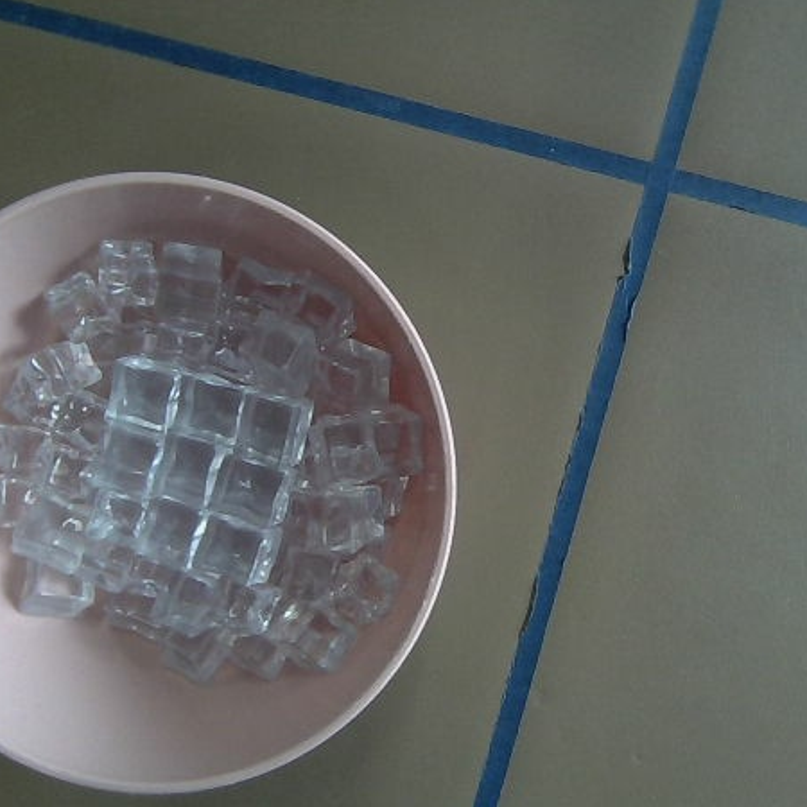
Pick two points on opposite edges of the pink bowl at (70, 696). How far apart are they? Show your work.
Actual span ≈ 20.1 cm
Edge pixels: (176, 174), (176, 789)
Apparent span = 789 - 174 = 615 px
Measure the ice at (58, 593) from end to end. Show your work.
Actual span ≈ 2.5 cm
Edge pixels: (23, 586), (91, 601)
Apparent span = √((91 - 23)² + (601 - 586)²) = 70 px
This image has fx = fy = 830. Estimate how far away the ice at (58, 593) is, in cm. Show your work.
Depth = focal length × actual span / apparent span = 830 × 2.5 / 70 = 29.6 cm
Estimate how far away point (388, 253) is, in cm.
35.8
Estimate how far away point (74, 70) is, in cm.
36.2
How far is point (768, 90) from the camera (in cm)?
35.0
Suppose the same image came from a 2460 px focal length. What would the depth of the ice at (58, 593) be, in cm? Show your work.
Depth = focal length × actual span / apparent span = 2460 × 2.5 / 70 = 87.9 cm
